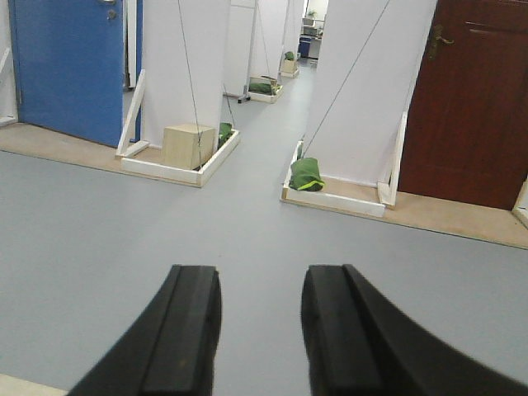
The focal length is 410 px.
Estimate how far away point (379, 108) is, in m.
2.832
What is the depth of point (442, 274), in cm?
203.4
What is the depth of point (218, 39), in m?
2.811
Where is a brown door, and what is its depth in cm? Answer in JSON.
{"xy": [478, 99], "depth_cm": 272.6}
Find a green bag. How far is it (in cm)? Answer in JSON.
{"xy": [307, 175], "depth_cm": 257.1}
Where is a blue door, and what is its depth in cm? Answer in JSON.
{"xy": [70, 66], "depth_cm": 300.0}
